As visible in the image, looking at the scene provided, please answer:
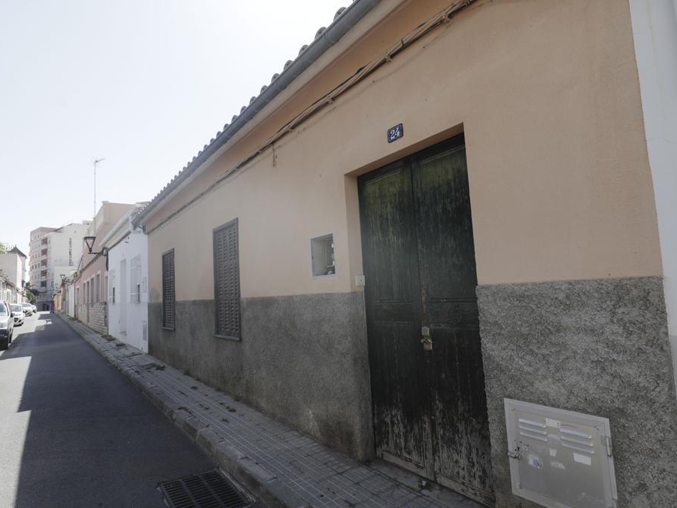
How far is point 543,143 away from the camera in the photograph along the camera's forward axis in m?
2.62

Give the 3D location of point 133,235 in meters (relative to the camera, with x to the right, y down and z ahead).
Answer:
(-6.67, -0.58, 12.99)

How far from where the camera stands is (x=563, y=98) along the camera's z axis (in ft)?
8.32

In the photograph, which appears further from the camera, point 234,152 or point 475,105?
point 234,152

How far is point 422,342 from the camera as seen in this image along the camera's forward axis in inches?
139

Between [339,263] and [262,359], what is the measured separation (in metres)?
2.13

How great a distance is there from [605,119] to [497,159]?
0.63 meters

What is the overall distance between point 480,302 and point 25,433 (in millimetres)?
5701

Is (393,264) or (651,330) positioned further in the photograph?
(393,264)

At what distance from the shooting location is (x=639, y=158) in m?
2.23

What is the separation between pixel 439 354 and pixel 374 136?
78.5 inches

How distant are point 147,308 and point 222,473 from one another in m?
8.22

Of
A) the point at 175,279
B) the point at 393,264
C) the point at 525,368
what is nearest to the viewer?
the point at 525,368

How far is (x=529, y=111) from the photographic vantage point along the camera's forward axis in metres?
2.69

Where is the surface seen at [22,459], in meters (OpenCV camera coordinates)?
(-3.37, 2.19, 4.17)

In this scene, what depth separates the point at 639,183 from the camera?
2.23m

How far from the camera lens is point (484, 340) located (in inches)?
114

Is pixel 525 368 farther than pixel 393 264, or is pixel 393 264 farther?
pixel 393 264

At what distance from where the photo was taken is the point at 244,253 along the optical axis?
607cm

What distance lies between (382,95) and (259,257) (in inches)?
109

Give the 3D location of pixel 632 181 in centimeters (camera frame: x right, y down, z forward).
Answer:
(148, -37, 225)

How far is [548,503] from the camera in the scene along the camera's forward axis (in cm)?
254

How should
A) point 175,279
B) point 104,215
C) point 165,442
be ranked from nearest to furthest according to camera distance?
point 165,442
point 175,279
point 104,215
